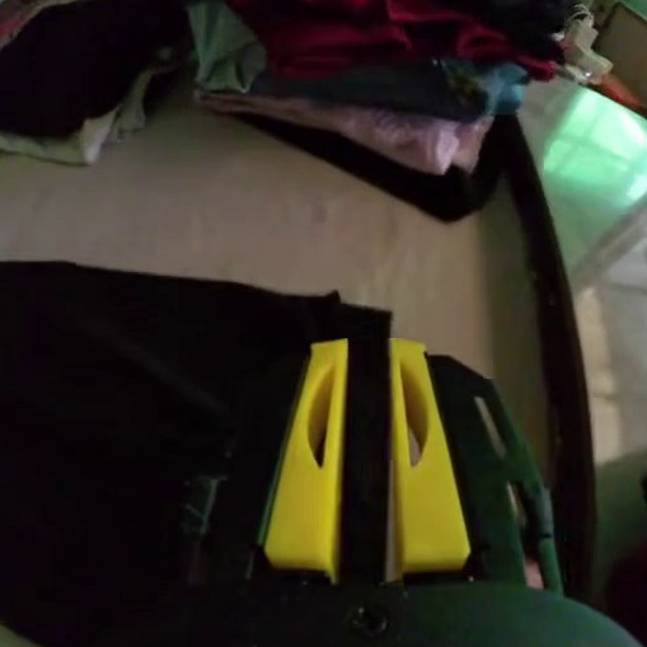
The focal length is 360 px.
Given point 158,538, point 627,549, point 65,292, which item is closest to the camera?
point 627,549

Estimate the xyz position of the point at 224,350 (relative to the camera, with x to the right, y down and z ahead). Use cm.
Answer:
(-8.4, 2.2, 29.3)

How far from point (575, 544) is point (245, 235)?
0.406 metres

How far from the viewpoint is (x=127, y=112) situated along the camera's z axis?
408 millimetres

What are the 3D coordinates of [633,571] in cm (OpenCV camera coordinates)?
(20.5, 16.5, 14.0)

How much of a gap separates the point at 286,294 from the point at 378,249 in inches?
4.17

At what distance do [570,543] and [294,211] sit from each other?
1.318 feet

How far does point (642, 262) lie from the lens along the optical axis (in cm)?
30.4

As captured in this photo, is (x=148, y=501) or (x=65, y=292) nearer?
(x=148, y=501)

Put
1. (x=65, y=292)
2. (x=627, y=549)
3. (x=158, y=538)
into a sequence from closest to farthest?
(x=627, y=549) < (x=158, y=538) < (x=65, y=292)

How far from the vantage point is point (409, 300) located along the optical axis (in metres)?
0.327

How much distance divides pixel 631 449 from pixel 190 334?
391 millimetres

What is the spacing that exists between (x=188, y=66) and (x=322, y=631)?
0.697 m

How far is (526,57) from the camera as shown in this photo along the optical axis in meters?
0.263

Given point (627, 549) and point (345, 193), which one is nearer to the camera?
point (627, 549)

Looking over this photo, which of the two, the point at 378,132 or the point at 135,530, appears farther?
the point at 378,132

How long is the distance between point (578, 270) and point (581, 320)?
58 mm

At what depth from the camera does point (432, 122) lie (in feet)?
1.189

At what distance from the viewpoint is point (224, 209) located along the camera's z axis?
0.368 m

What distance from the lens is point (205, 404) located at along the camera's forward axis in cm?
27.4

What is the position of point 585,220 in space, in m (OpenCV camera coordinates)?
(0.282, -0.120, 0.314)

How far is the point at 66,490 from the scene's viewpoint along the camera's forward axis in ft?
0.777

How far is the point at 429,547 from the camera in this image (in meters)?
0.055
